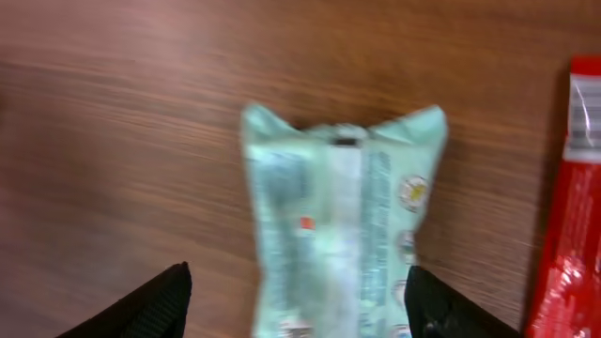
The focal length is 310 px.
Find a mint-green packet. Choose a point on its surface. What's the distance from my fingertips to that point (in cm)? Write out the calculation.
Where the fingertips would meet: at (296, 280), depth ≈ 9.5 cm
Mint-green packet: at (338, 236), depth ≈ 11.9 cm
Ahead = object depth - fingertip depth = 11.9 - 9.5 = 2.4 cm
Right of the fingertips ≈ 1.6 cm
Down from the fingertips ≈ -0.8 cm
Straight-line distance = sqrt(ahead^2 + right^2 + down^2) = sqrt(2.4^2 + 1.6^2 + (-0.8)^2) = 3.0 cm
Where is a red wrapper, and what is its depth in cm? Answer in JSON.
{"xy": [573, 216], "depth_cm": 12.1}
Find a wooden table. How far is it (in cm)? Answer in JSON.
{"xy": [114, 141], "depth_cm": 17.1}
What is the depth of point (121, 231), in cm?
17.5
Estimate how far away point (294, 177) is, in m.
0.120
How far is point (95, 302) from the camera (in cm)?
18.4
